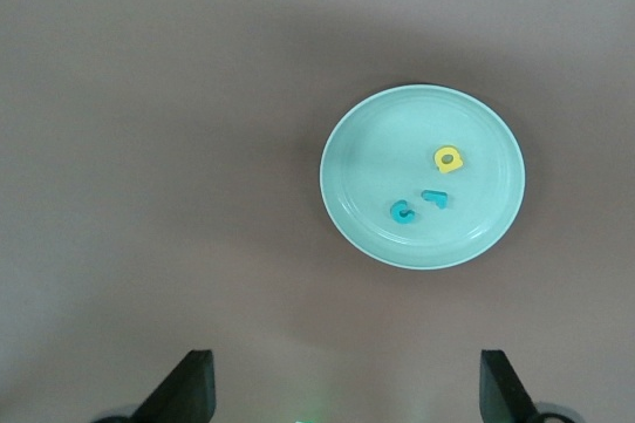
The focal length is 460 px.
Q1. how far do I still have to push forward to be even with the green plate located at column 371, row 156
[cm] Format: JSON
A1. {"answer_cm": 29.9}

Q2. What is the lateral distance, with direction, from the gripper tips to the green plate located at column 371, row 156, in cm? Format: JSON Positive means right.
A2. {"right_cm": 0.4}

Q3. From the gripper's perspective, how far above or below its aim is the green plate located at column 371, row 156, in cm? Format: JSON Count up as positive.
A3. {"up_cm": 6.8}

